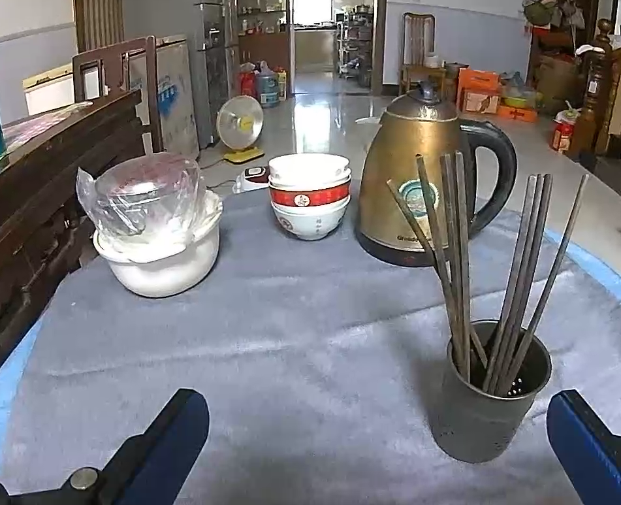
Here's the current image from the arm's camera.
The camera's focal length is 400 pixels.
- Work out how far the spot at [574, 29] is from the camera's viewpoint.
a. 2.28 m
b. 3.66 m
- b.
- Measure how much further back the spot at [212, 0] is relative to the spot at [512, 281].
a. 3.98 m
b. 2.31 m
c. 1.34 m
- b.
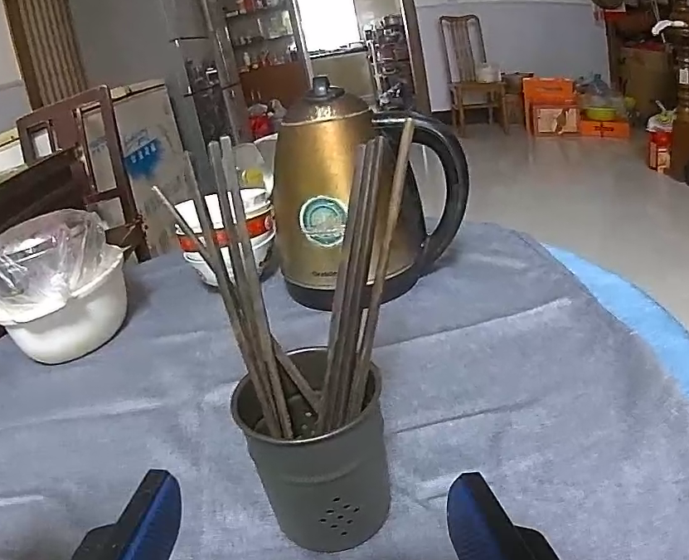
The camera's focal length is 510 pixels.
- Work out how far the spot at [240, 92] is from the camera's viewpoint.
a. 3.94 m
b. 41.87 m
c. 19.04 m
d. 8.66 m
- a.
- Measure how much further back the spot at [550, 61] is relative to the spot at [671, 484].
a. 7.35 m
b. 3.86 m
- b.
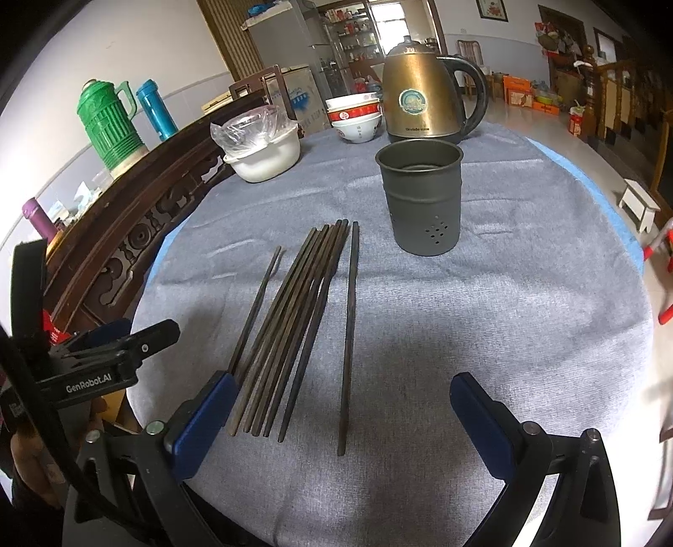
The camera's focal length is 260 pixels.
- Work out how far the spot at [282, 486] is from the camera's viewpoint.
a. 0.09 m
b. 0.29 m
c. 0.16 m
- c.
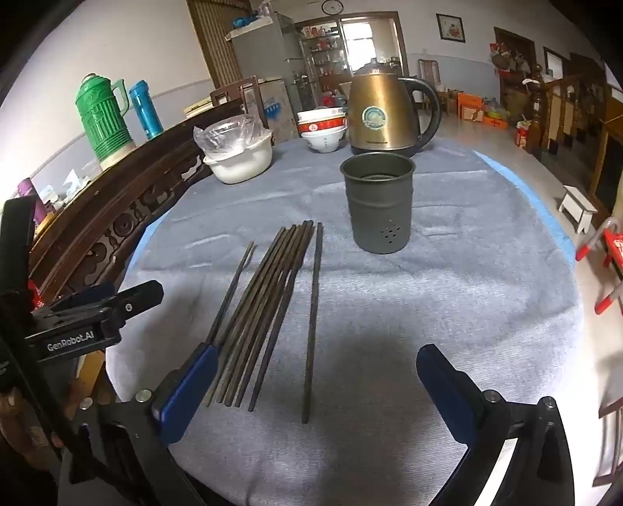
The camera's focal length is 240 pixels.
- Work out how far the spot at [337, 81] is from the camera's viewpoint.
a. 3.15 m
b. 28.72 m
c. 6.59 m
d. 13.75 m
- a.
